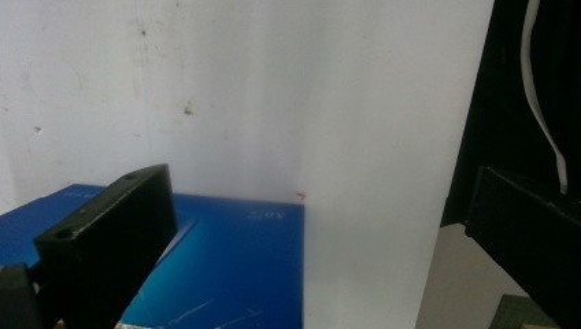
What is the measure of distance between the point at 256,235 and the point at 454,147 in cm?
20.1

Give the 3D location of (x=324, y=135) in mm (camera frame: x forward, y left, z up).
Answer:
(282, -31, 28)

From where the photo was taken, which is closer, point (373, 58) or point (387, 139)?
point (373, 58)

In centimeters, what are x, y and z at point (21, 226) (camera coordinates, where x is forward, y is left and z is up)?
(22.3, 20.4, -4.7)

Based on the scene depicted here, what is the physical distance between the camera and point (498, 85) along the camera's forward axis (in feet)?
1.201

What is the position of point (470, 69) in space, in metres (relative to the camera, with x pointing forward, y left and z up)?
(0.259, -0.158, 0.084)

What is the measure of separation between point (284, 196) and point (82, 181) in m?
0.211

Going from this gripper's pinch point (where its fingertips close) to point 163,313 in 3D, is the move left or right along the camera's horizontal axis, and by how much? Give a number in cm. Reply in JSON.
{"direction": "left", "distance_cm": 7.9}

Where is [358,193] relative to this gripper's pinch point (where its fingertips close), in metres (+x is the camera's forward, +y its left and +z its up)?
(0.187, -0.058, -0.022)

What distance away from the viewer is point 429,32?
0.822 ft

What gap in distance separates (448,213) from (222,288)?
356mm

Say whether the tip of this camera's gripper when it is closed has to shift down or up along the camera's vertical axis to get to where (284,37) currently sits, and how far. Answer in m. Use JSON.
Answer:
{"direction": "up", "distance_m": 0.117}

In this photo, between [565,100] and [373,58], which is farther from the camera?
[565,100]

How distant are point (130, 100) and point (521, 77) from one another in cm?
43.5

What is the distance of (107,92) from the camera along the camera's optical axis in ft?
0.912

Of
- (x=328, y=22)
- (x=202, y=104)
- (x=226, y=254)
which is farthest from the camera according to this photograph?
(x=202, y=104)

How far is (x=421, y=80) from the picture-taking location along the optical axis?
26.3 cm

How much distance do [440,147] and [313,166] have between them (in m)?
0.122

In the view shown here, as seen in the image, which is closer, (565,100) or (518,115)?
(565,100)

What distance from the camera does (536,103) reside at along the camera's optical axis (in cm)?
35.0

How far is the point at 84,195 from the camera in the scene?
28.2 cm

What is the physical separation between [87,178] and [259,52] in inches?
8.71

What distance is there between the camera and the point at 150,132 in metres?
0.288

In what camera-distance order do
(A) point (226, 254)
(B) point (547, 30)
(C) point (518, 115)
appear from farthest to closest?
1. (C) point (518, 115)
2. (B) point (547, 30)
3. (A) point (226, 254)

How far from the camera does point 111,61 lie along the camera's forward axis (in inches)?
10.57

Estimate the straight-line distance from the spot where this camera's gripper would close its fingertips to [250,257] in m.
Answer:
0.123

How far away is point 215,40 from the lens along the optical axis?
0.260 m
